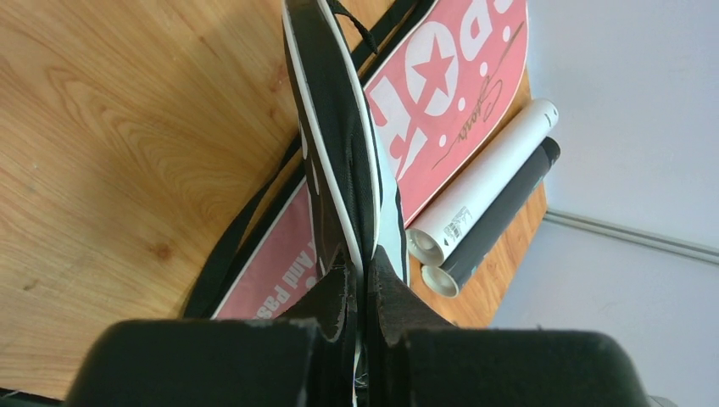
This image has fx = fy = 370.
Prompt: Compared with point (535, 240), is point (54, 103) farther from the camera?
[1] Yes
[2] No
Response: [2] No

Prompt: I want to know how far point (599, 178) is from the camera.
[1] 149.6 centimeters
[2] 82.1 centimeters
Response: [2] 82.1 centimeters

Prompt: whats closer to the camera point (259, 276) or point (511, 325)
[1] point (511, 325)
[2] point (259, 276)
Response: [2] point (259, 276)

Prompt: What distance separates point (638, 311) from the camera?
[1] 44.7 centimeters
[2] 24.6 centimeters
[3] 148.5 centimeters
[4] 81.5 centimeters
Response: [4] 81.5 centimeters

